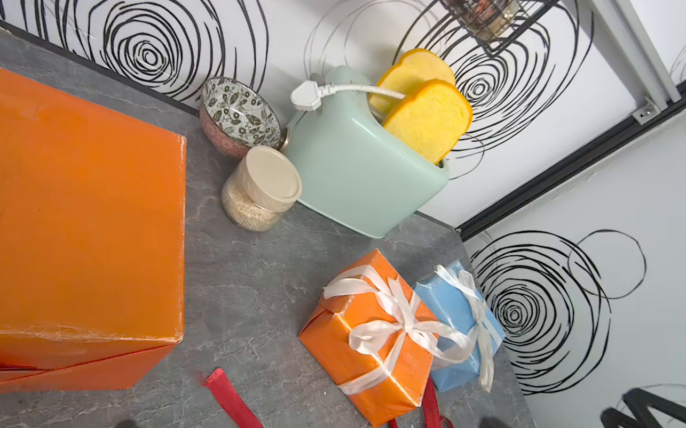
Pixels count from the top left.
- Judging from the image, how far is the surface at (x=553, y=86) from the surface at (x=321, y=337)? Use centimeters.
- 56.1 centimeters
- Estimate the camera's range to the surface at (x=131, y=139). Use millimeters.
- 270 millimeters
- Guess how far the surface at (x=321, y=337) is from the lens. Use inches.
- 15.5 inches
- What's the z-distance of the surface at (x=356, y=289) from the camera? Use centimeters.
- 40.6 centimeters
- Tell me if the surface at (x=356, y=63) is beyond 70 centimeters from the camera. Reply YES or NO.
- NO
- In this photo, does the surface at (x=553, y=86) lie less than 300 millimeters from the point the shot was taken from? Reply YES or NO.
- NO
